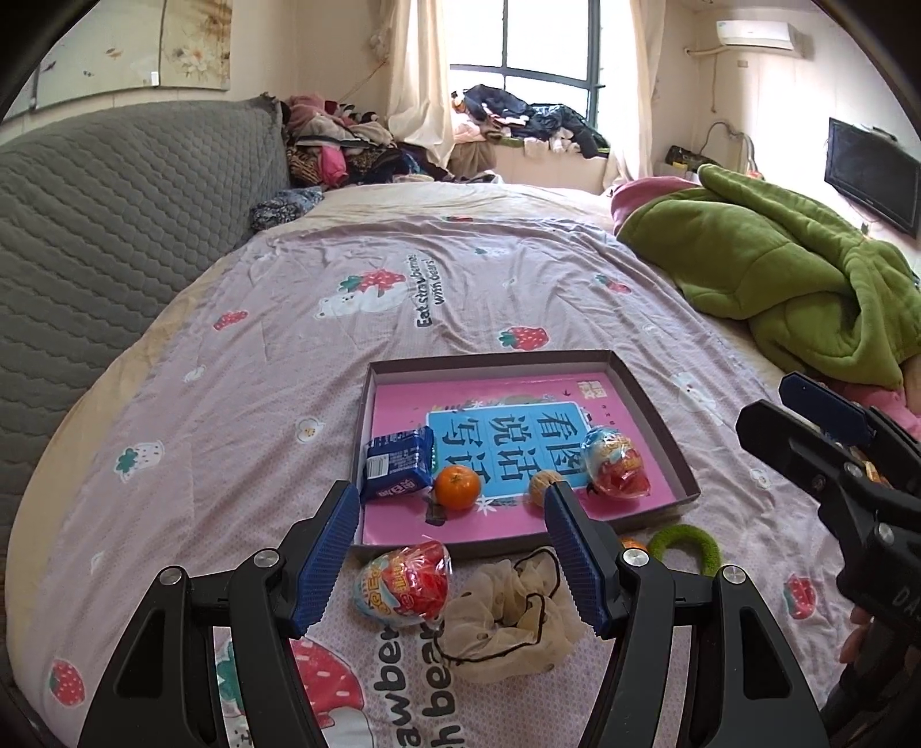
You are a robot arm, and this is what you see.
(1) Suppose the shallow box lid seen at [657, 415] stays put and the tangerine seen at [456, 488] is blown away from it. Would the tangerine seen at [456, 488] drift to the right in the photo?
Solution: no
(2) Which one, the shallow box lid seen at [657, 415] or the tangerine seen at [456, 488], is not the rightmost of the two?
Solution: the tangerine
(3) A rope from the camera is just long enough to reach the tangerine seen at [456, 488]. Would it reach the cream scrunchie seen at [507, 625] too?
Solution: yes
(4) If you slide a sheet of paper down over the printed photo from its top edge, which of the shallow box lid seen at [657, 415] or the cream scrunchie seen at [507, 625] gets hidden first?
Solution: the shallow box lid
